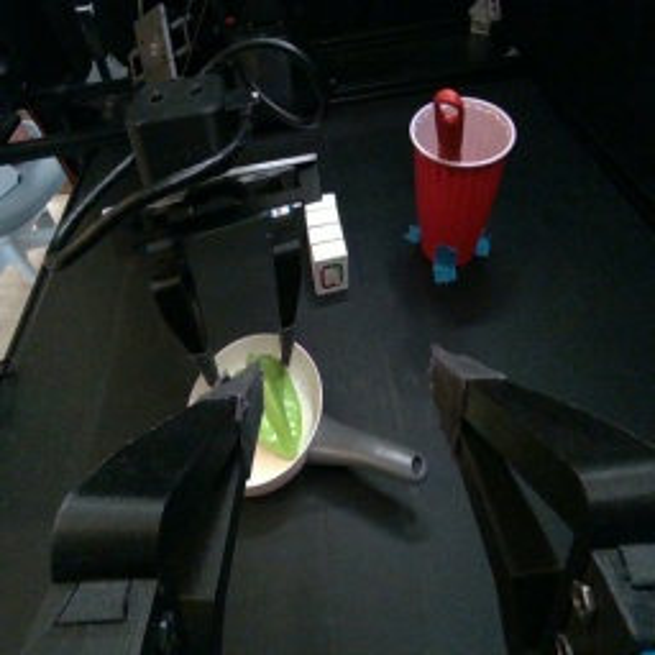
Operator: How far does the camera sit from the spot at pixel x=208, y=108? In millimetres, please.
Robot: Approximately 184 millimetres.
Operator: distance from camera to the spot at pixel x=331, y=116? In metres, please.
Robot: Approximately 0.671 metres.
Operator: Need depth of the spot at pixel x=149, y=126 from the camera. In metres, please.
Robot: Approximately 0.184 metres.
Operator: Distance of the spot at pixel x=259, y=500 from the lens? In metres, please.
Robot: Approximately 0.339 metres.
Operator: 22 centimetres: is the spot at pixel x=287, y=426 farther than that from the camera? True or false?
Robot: True.
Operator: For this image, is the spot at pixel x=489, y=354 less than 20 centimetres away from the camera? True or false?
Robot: False.
